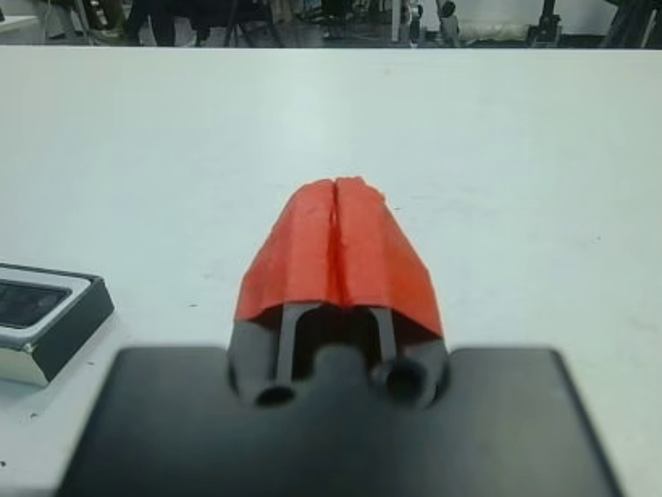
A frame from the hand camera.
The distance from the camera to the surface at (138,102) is 0.54 m.
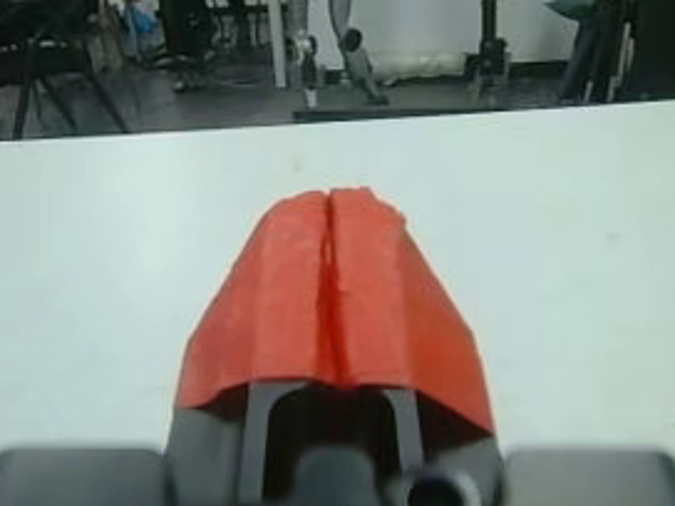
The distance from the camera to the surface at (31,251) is 0.47 m.
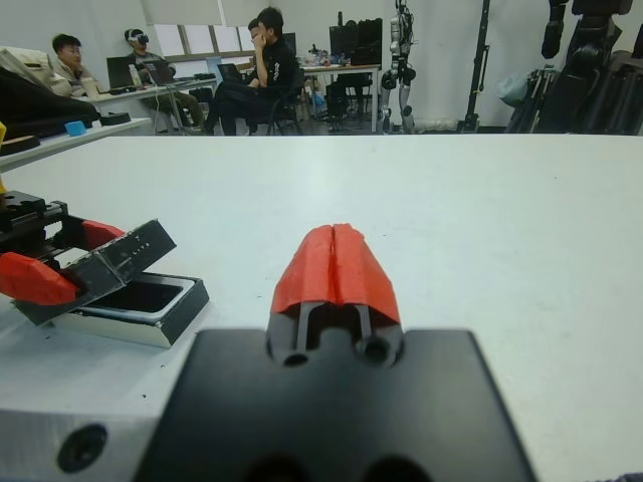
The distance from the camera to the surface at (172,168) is 0.58 m.
